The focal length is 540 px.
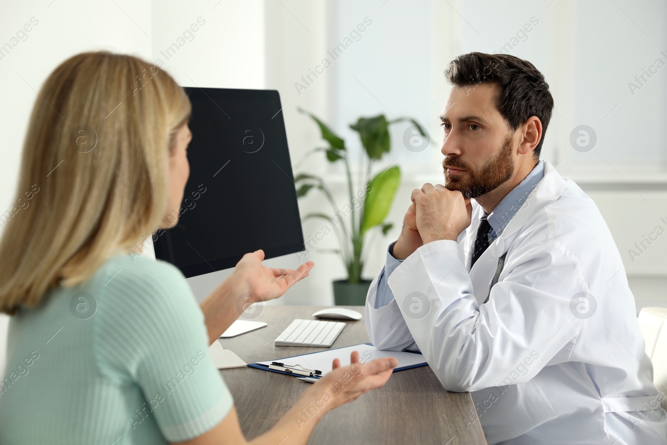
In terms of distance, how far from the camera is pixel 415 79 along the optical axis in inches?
150

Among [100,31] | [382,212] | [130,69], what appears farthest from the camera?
[382,212]

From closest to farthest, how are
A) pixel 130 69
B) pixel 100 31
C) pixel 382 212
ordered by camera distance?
pixel 130 69 < pixel 100 31 < pixel 382 212

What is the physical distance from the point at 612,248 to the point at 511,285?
27 cm

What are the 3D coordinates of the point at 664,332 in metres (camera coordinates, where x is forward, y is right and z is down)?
(1.20, 0.73, 0.24)

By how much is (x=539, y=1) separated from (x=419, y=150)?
127 centimetres

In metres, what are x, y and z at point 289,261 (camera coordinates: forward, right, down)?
(3.72, -0.30, 0.27)

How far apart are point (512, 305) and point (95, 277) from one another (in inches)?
30.1

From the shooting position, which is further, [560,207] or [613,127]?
[613,127]

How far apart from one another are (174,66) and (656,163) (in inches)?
125

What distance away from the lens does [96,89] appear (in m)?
0.63

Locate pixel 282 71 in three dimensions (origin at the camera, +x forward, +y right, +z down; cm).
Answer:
(376, -36, -105)

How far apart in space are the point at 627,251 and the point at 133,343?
3778mm

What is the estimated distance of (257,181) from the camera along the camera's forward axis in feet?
4.38

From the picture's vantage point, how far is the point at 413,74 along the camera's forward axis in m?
3.82

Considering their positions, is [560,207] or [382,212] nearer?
[560,207]

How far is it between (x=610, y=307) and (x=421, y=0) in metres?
3.12

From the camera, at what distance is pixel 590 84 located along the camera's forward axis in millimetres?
3691

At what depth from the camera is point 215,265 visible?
119 cm

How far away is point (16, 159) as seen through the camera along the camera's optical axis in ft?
4.86

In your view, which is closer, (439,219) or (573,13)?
(439,219)

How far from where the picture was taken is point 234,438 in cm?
64

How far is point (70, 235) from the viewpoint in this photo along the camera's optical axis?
0.61 meters
